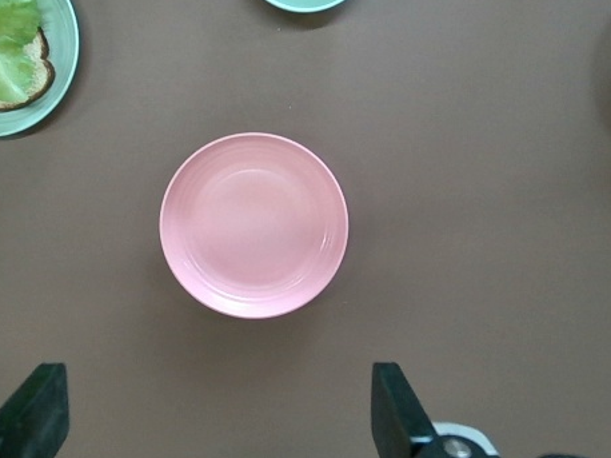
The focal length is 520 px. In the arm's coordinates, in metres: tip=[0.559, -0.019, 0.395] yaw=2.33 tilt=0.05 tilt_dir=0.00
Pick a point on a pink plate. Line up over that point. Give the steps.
Pink plate: at (254, 212)
Going straight down, the gripper lands at: (256, 191)
Offset right in the picture ≈ -0.003 m
Offset up in the picture ≈ -0.023 m
Picture right, in the arm's axes = (cos(yaw), sin(yaw)) = (cos(2.33), sin(2.33)) = (-0.688, 0.725)
Picture up, in the arm's axes = (-sin(yaw), cos(yaw)) = (-0.725, -0.688)
Move = offset right × picture right + offset up × picture up = -0.003 × (-0.688, 0.725) + (-0.023) × (-0.725, -0.688) = (0.019, 0.014) m
Goal = tip + move = (0.559, -0.019) + (0.019, 0.014) = (0.578, -0.005) m
Length of the move = √(0.019² + 0.014²) = 0.024 m
Lined up before the move (within 0.02 m)? 0.024 ≥ 0.02, so no
